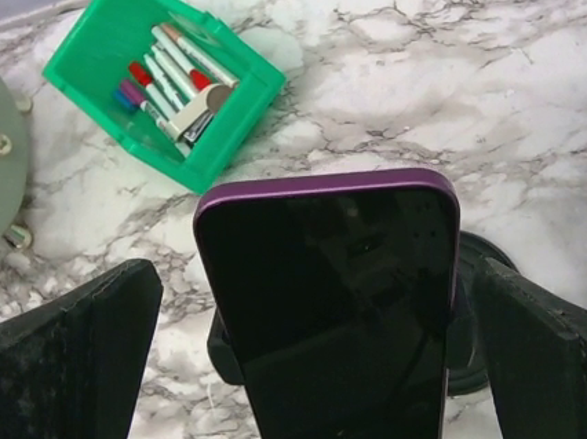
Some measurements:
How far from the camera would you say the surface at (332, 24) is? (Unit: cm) Approximately 45.9 cm.
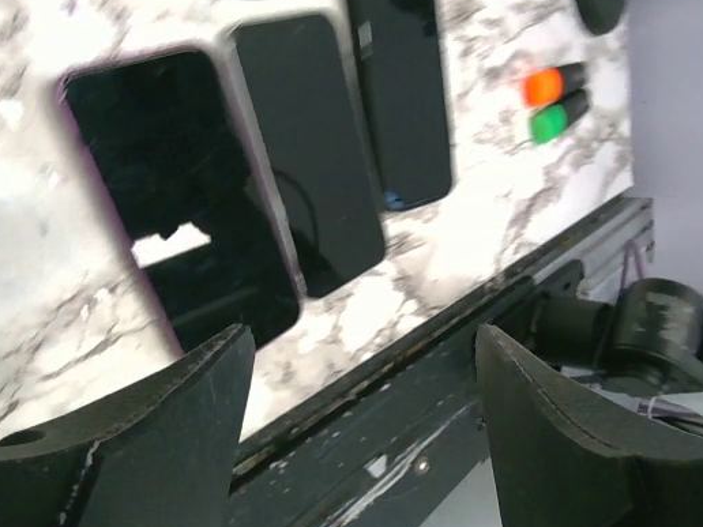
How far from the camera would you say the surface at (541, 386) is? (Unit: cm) Approximately 9.5 cm.
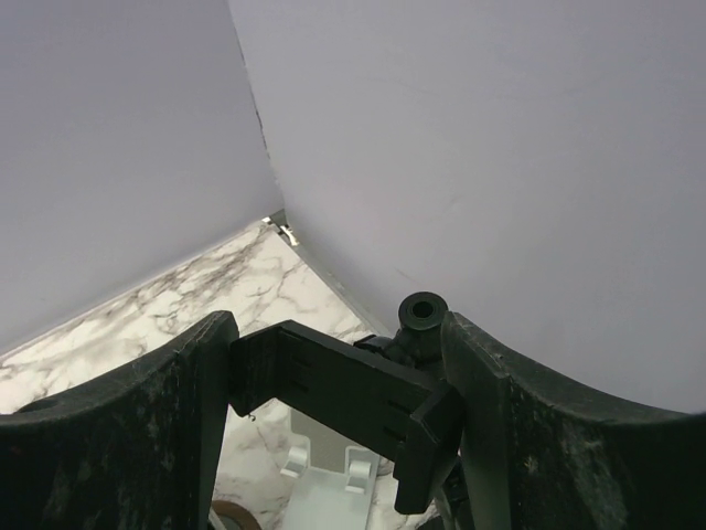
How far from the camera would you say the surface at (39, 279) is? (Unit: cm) Approximately 47.8 cm.
